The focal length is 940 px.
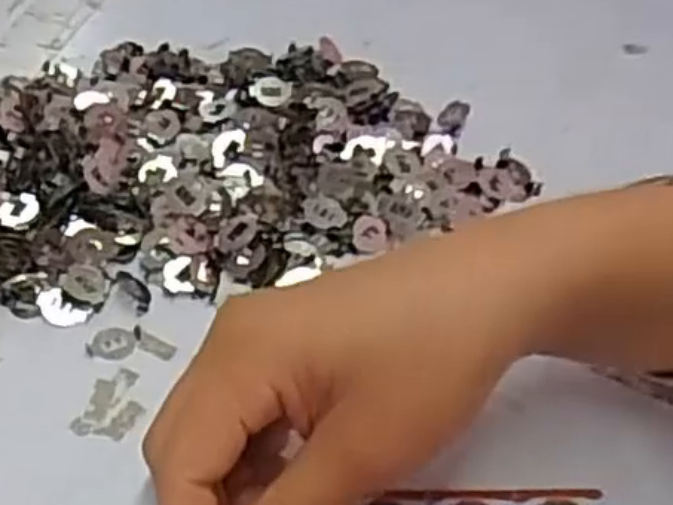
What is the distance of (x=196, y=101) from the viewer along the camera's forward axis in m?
0.458

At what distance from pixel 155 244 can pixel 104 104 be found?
3.53 inches

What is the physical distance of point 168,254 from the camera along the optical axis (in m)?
0.396

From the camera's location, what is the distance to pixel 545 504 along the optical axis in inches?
13.69

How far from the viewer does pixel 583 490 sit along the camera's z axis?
0.354 meters

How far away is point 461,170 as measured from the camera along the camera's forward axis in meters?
0.464

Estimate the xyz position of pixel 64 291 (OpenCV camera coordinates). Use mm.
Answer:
(-111, 16, 373)

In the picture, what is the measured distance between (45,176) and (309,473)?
0.668ft

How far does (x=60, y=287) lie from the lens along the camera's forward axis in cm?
37.4

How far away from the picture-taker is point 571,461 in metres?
0.365

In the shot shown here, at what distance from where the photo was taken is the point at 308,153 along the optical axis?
45.1 cm

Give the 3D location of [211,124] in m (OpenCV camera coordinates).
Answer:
(-0.060, -0.061, 0.446)

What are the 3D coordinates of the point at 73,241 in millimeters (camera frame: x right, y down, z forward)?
(-111, -5, 386)

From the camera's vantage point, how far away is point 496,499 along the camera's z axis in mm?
345
